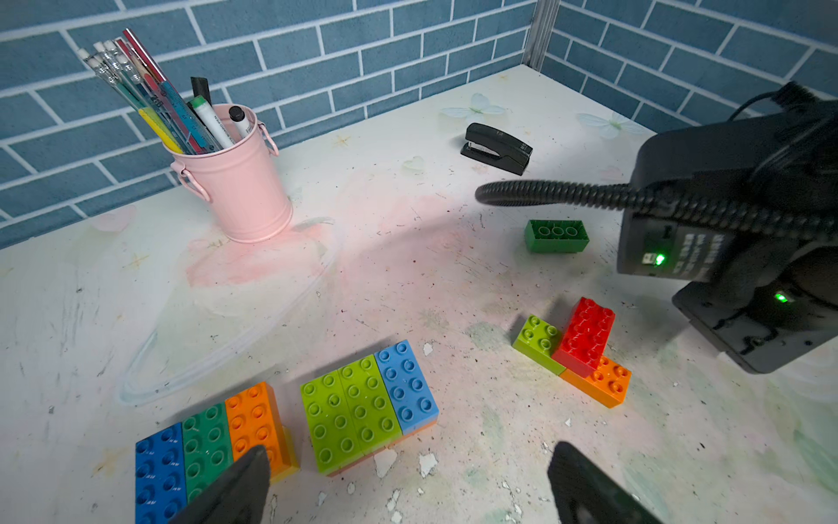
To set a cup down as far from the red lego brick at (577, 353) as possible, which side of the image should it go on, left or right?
left
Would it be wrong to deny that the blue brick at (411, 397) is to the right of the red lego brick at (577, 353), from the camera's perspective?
no
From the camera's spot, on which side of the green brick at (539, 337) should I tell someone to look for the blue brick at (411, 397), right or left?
left
